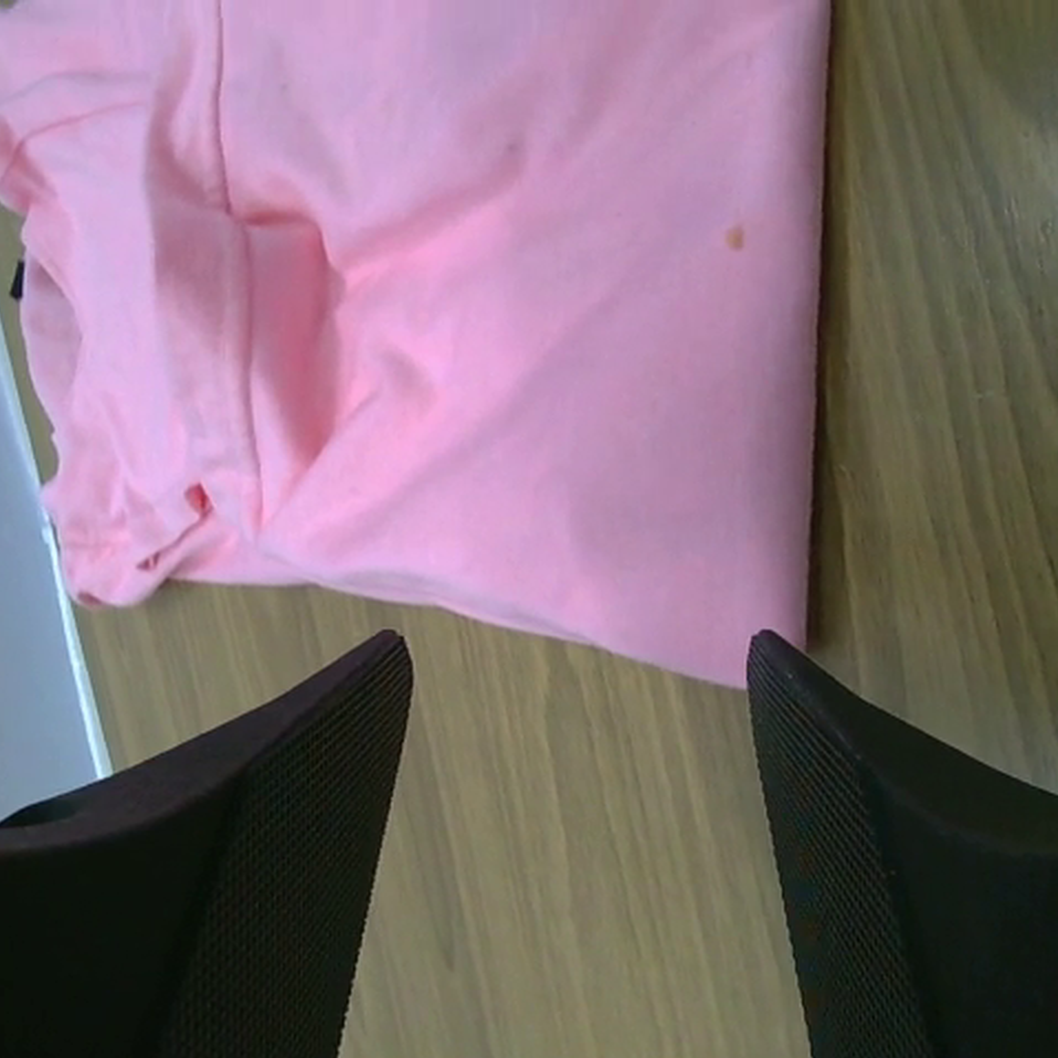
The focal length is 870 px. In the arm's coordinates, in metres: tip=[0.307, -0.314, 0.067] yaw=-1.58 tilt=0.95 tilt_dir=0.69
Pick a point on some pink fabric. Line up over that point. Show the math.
Pink fabric: at (420, 303)
Spot straight below the gripper: (711, 589)
Error right in the image ≈ -0.097 m
Error up in the image ≈ 0.061 m
Image right, in the arm's axes = (cos(yaw), sin(yaw)) = (cos(-1.58), sin(-1.58)) = (-0.009, -1.000)
Image up, in the arm's axes = (-sin(yaw), cos(yaw)) = (1.000, -0.009)
Move = error right * image right + error up * image up = -0.097 * (-0.009, -1.000) + 0.061 * (1.000, -0.009) = (0.062, 0.096) m
Goal = tip + move = (0.307, -0.314) + (0.062, 0.096) = (0.369, -0.218) m
Distance to move = sqrt(0.062^2 + 0.096^2) = 0.114 m
Already lined up (within 0.02 m)? 0.114 >= 0.02, so no
